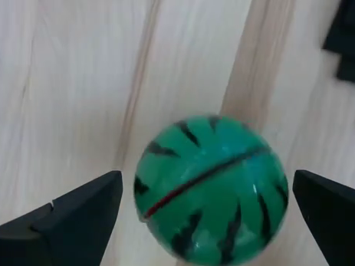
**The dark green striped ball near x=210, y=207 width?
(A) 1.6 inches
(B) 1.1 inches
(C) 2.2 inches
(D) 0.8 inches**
(C) 2.2 inches

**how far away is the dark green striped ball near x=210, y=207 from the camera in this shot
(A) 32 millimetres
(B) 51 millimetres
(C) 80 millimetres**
(C) 80 millimetres

